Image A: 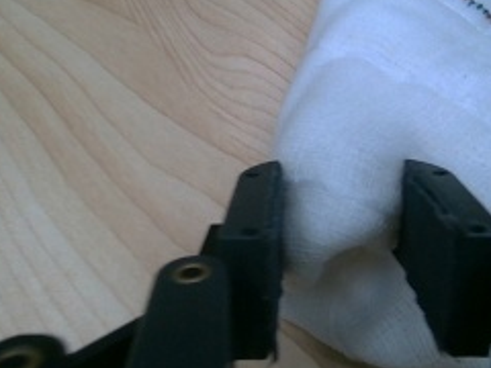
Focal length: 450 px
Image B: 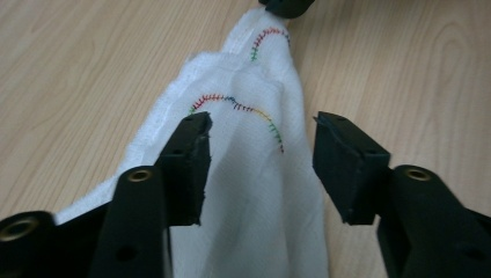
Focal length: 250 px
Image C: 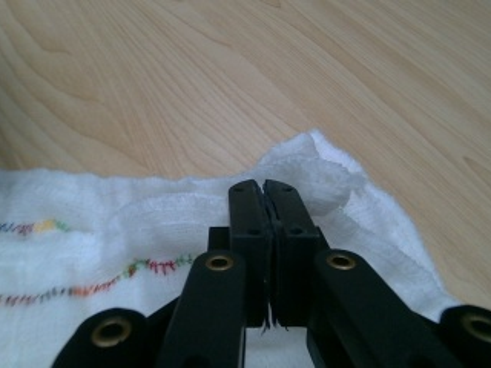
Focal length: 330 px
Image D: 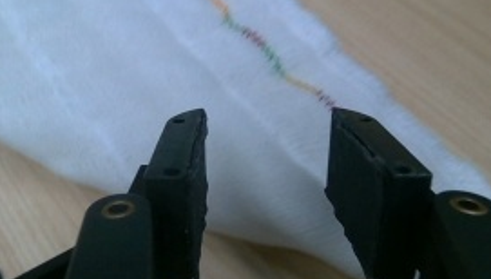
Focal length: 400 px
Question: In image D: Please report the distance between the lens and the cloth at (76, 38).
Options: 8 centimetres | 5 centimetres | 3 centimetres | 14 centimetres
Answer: 14 centimetres

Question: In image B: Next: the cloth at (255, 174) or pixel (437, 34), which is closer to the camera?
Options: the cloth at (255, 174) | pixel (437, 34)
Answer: the cloth at (255, 174)

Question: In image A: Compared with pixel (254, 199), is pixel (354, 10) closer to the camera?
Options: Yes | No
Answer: No

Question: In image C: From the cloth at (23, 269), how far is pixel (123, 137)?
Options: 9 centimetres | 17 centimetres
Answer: 9 centimetres

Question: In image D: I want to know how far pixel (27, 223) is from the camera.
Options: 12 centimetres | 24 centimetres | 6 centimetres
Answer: 12 centimetres

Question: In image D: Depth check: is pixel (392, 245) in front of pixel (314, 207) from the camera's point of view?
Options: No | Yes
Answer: Yes

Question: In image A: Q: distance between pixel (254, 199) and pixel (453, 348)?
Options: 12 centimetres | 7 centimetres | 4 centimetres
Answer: 4 centimetres

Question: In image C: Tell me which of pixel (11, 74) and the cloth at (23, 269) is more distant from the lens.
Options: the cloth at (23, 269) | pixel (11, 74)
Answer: pixel (11, 74)

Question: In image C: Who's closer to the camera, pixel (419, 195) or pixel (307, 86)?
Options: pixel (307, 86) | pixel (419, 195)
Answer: pixel (419, 195)

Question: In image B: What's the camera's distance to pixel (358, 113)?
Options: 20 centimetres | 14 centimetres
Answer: 14 centimetres

